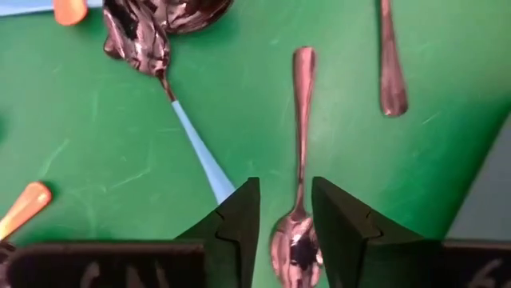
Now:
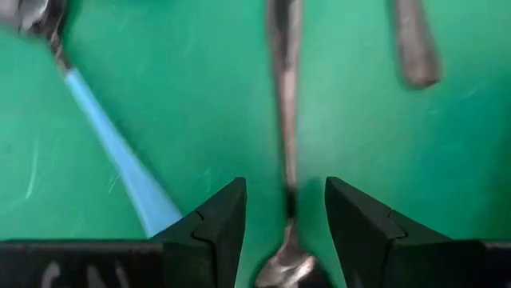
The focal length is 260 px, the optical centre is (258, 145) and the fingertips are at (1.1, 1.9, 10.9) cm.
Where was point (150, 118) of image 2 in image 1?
[218, 128]
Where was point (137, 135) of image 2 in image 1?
[209, 138]
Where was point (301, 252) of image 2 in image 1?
[305, 215]
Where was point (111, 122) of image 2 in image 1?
[194, 129]
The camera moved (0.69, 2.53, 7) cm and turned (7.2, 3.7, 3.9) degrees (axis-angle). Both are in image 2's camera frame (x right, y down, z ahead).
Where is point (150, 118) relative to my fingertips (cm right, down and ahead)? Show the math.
In image 1: (218, 128)
Lens distortion: small
Corrected for the turn = (218, 128) rotated by (-7.2, -3.7, -3.9) degrees = (201, 164)
Shift in x = 201 - 150 = 51 px
Pixels from centre = 201 - 258 = -57 px
Depth = (focal length · move right - pixels from centre · move ahead) / shift = (260 · 0.69 - (-57) · 7) / 51 = (179.4 - (-399)) / 51 = 578.4 / 51 = 11.3 cm
Right of the camera = (x - centre x) · depth / focal length = (150 - 258) · 11.3 / 260 = -4.7 cm
Down from the camera = (y - centre y) · depth / focal length = (118 - 145) · 11.3 / 260 = -1.2 cm
From the fingertips = (right, down, depth) - fingertips = (-4.7, -1.2, 11.3) - (1.1, 1.9, 10.9) = (-5.8, -3.1, 0.4) cm
Between the fingers? no
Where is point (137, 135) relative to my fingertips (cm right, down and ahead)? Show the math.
In image 1: (209, 138)
Lens distortion: small
Corrected for the turn = (209, 138) rotated by (-7.2, -3.7, -3.9) degrees = (192, 175)
Shift in x = 192 - 137 = 55 px
Pixels from centre = 192 - 258 = -66 px
Depth = (focal length · move right - pixels from centre · move ahead) / shift = (260 · 0.69 - (-66) · 7) / 55 = (179.4 - (-462)) / 55 = 641.4 / 55 = 11.7 cm
Right of the camera = (x - centre x) · depth / focal length = (137 - 258) · 11.7 / 260 = -5.4 cm
Down from the camera = (y - centre y) · depth / focal length = (135 - 145) · 11.7 / 260 = -0.5 cm
From the fingertips = (right, down, depth) - fingertips = (-5.4, -0.5, 11.7) - (1.1, 1.9, 10.9) = (-6.5, -2.4, 0.8) cm
Between the fingers? no
